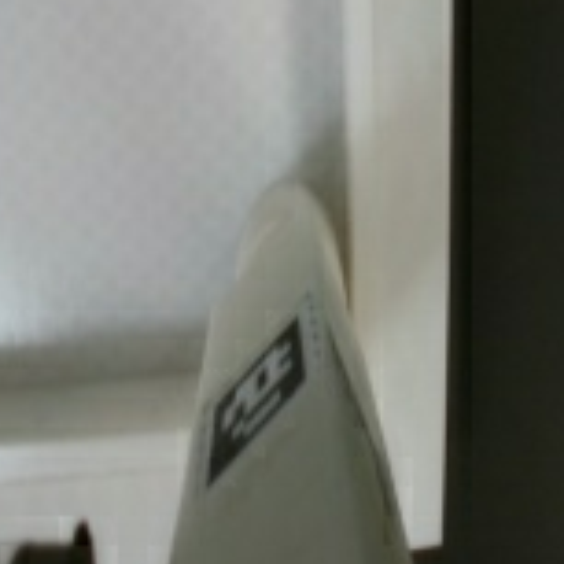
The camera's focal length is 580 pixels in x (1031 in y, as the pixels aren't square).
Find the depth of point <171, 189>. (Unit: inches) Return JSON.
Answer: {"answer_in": 7.4}
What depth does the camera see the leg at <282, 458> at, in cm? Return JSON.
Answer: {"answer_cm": 8.9}
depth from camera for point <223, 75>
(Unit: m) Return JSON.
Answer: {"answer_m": 0.182}
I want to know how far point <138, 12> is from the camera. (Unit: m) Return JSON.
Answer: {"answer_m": 0.179}
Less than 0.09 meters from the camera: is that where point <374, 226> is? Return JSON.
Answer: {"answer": false}
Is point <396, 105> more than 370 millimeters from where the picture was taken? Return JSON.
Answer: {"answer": false}
